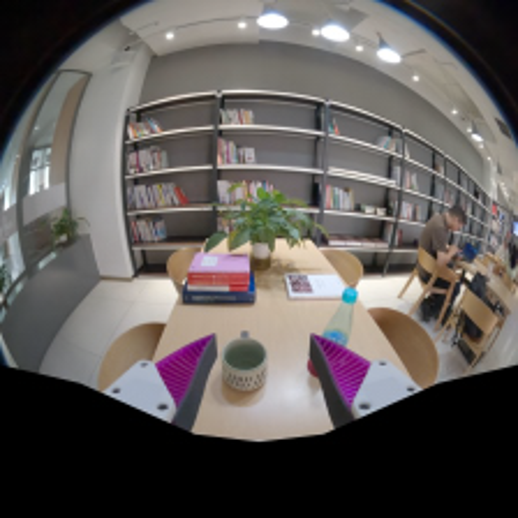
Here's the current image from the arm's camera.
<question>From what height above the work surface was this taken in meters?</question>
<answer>Approximately 0.423 m</answer>
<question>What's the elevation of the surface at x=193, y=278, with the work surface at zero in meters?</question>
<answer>Approximately 0.094 m</answer>
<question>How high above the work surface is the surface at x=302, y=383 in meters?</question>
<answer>Approximately 0.000 m</answer>
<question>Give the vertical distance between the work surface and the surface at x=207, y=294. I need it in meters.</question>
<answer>Approximately 0.040 m</answer>
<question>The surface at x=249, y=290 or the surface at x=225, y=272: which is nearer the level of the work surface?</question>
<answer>The surface at x=249, y=290</answer>
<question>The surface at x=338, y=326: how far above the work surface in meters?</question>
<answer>Approximately 0.155 m</answer>
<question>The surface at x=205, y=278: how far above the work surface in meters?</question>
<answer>Approximately 0.095 m</answer>
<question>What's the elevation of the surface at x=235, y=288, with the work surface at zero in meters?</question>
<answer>Approximately 0.059 m</answer>
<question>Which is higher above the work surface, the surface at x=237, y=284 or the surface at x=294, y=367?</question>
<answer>The surface at x=237, y=284</answer>
